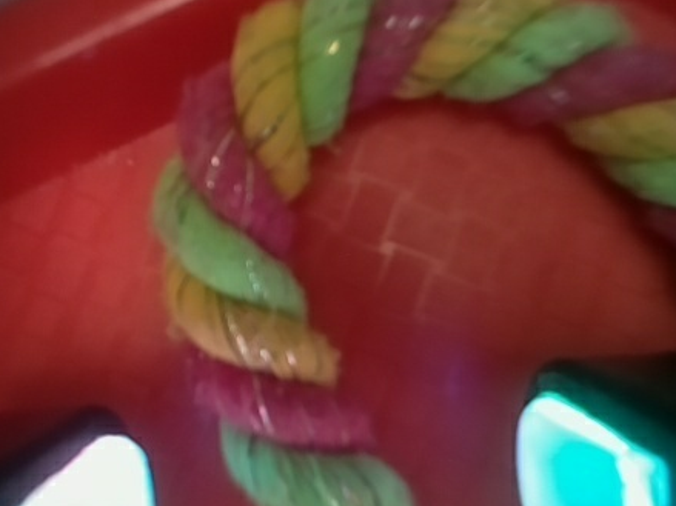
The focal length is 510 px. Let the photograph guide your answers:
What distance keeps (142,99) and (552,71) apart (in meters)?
0.055

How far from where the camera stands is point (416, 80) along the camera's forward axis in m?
0.066

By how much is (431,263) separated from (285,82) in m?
0.034

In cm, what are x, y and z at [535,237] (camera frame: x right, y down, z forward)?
(3.0, -0.2, 7.7)

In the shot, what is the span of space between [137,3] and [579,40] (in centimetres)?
5.5

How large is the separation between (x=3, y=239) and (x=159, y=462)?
0.133 ft

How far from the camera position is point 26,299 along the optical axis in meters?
0.074

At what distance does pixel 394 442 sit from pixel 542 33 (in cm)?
5.9

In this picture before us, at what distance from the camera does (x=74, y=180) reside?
0.075 metres

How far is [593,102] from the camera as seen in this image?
64mm

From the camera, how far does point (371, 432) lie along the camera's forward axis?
0.245ft

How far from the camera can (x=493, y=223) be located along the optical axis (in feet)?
0.252

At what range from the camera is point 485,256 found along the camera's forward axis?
0.251ft

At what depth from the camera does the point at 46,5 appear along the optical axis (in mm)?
63

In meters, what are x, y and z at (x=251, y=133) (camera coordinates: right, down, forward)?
(-0.010, -0.014, 0.060)

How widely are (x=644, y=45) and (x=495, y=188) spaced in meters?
0.027

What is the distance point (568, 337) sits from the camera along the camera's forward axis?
77 millimetres

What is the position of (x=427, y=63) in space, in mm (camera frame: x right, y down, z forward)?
(11, -24, 63)
